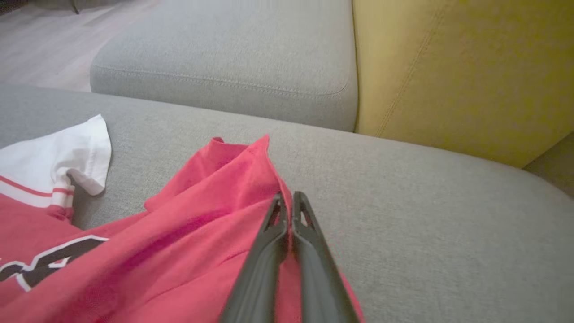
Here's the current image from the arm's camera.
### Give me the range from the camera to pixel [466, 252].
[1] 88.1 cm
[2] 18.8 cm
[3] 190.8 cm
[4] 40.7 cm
2

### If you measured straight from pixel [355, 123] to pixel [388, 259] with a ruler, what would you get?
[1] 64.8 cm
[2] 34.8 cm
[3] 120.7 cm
2

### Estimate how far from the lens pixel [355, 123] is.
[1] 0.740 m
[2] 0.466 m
2

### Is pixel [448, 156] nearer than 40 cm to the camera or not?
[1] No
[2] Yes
2

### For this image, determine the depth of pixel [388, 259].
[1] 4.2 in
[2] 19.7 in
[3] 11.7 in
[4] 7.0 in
4

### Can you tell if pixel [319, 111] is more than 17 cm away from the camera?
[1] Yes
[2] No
1

